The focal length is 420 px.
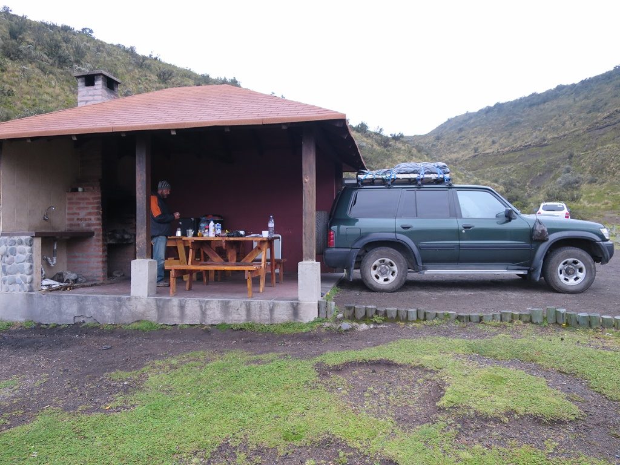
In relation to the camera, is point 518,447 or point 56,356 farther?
point 56,356

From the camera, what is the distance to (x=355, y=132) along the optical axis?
32969 mm

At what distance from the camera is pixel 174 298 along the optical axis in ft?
19.3

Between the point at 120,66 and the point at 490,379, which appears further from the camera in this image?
the point at 120,66

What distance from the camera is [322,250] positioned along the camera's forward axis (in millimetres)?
7617

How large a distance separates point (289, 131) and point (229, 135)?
4.68ft

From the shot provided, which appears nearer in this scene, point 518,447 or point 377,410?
point 518,447

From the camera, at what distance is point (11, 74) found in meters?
21.1

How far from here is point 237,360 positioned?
439 cm

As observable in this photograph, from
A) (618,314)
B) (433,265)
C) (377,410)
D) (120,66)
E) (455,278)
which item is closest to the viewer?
(377,410)

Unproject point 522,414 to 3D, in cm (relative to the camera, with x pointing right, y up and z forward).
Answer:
(154, -132, 303)

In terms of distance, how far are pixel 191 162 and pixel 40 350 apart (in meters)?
4.94

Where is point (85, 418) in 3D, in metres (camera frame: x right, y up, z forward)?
(-1.74, -1.43, 3.23)

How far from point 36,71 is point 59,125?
816 inches

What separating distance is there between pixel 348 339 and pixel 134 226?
17.7ft

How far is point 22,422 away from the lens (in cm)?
321

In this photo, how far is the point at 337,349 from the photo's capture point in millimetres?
4598

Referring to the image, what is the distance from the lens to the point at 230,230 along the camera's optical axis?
889 centimetres

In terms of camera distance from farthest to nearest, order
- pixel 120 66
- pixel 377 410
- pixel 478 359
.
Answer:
pixel 120 66 > pixel 478 359 > pixel 377 410

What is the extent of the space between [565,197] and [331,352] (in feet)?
112

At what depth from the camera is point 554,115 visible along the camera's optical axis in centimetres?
5309

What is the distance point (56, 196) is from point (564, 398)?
799cm

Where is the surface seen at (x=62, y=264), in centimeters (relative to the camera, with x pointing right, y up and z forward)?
(-444, -57, 750)
